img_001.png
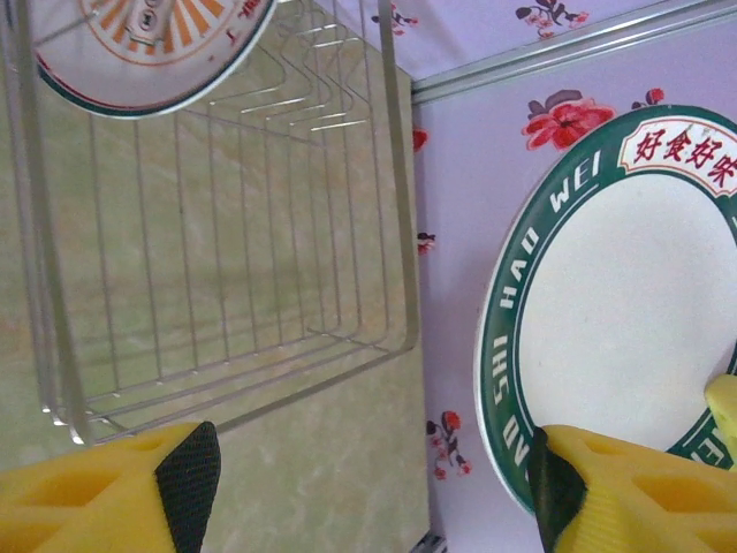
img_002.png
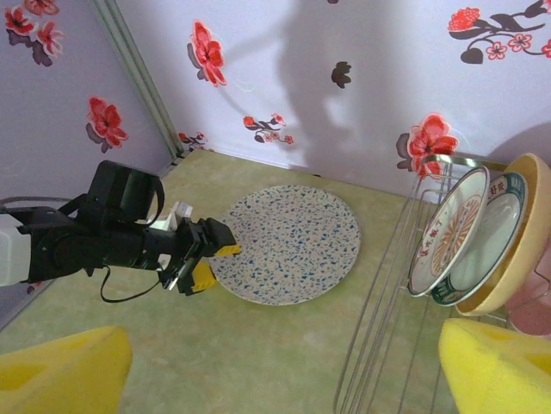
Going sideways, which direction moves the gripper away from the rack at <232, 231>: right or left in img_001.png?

Right

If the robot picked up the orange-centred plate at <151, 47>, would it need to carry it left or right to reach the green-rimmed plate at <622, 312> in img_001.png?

Right

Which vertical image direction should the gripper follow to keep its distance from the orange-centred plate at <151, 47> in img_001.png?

Down

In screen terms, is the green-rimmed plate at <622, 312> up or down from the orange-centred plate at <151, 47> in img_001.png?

Down

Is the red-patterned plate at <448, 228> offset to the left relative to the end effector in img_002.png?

No

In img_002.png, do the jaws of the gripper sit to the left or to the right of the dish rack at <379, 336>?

Left

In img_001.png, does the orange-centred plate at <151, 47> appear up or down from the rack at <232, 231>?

Up

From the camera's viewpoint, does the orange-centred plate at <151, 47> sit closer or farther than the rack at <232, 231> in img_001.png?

Closer

